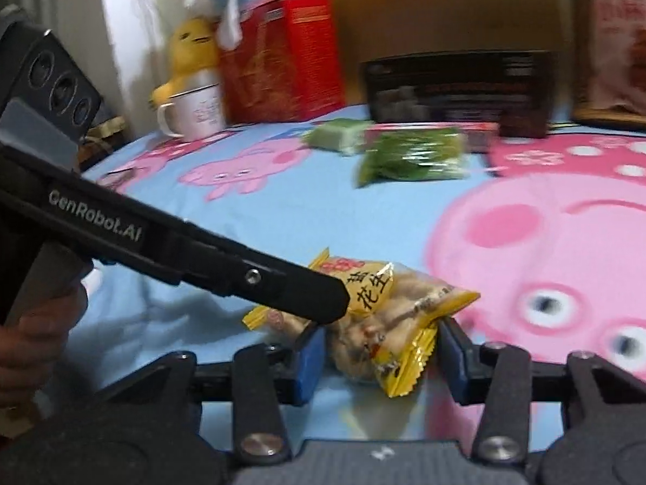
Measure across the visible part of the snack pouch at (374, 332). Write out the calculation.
True span: about 4.6 cm
Edge pixels: (357, 380), (400, 264)
Apparent span = sqrt((400 - 357)^2 + (380 - 264)^2) = 124 px
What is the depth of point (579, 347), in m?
0.14
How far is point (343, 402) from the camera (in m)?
0.14
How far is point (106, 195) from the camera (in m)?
0.09
